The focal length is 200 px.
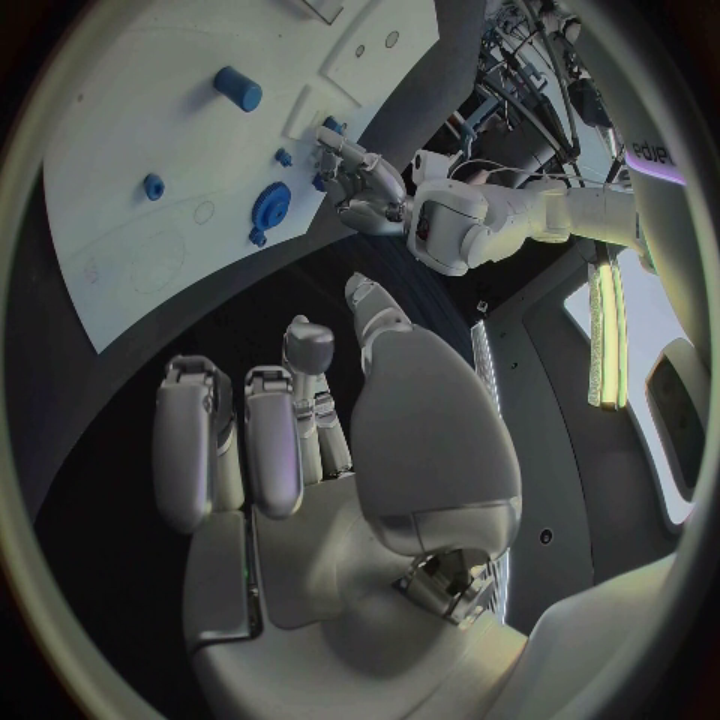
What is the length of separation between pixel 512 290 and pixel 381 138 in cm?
289.7

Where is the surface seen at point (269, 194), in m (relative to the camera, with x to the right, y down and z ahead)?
(-0.104, -0.162, 0.204)

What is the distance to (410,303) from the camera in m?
1.616

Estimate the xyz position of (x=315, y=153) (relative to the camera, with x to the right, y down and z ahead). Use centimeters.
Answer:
(-5.3, -22.8, 22.2)

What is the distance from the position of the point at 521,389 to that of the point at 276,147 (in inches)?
78.56

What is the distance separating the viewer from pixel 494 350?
1973mm

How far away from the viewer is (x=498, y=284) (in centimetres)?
228.1

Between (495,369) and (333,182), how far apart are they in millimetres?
2158

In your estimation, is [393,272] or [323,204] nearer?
[323,204]

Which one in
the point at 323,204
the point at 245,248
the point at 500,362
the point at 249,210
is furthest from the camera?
the point at 500,362

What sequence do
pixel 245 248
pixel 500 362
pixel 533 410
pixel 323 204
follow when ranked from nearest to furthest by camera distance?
pixel 245 248
pixel 323 204
pixel 533 410
pixel 500 362

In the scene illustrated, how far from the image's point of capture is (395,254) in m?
1.832

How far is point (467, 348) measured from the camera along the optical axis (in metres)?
2.298

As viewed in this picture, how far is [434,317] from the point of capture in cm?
188.3

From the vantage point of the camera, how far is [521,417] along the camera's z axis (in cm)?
125.1

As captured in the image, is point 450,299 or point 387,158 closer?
point 387,158

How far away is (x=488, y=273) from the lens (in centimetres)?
228.4

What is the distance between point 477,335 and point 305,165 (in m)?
2.772

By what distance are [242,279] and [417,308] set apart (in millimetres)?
1581

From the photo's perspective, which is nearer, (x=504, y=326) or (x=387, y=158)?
(x=387, y=158)

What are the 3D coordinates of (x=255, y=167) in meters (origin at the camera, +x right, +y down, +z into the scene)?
(-0.105, -0.164, 0.163)

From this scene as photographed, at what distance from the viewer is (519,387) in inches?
55.75

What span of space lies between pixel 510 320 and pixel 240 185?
8.966ft
